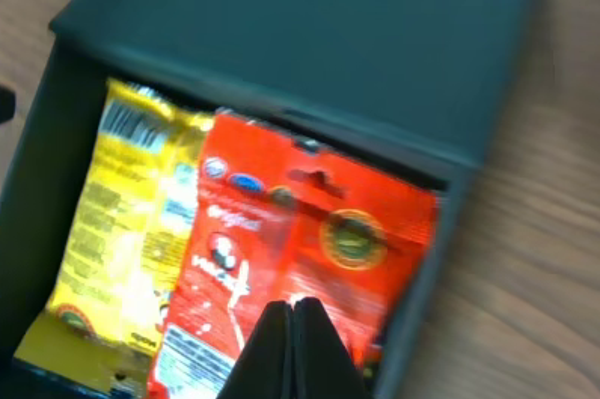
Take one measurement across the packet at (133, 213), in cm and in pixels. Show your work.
Real size ≈ 13.2 cm
Opposite edges: (99, 339), (164, 101)
Size in the image = √((164 − 99)² + (339 − 101)²) = 247 px
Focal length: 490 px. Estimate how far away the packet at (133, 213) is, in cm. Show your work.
Depth = focal length × real size ÷ size in the image = 490 × 13.2 ÷ 247 = 26.2 cm
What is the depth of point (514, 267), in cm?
24.3
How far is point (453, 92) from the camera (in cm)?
19.5
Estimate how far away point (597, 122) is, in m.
0.24
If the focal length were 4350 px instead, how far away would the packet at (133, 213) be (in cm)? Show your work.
Depth = focal length × real size ÷ size in the image = 4350 × 13.2 ÷ 247 = 232.5 cm
